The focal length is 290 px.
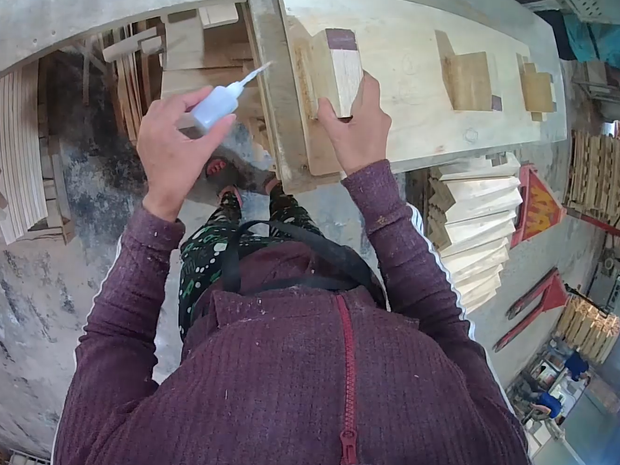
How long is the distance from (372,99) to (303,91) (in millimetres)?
118

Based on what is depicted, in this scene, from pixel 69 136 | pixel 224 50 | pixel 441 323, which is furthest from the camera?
pixel 69 136

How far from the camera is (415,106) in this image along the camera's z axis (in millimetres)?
452

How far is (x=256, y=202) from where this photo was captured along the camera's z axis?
1.242m

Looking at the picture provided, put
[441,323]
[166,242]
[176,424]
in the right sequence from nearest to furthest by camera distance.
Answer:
[176,424], [166,242], [441,323]

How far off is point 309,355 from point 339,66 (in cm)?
28.9

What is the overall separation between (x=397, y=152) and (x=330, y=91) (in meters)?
0.206

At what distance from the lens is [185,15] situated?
16.16 inches

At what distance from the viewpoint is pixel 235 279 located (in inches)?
12.98

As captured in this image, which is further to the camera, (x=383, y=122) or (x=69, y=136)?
(x=69, y=136)

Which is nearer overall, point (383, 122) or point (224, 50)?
point (383, 122)

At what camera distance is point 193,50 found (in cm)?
46.2

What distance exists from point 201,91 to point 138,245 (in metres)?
0.182

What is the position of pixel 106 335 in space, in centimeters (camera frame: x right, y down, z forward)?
(-21.7, 12.0, 24.5)

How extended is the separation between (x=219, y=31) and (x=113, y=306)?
569 mm

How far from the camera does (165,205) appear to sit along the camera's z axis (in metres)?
0.278

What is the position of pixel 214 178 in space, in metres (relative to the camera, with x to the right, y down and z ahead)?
(-0.395, -0.225, 1.134)

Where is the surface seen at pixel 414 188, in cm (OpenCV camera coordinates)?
(57.8, -22.8, 148.9)

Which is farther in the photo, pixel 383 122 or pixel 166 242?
pixel 383 122

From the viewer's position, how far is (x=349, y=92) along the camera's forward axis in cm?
29.9

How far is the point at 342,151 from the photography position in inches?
12.61

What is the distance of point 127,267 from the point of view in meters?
0.268

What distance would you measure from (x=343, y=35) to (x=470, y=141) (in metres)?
0.401
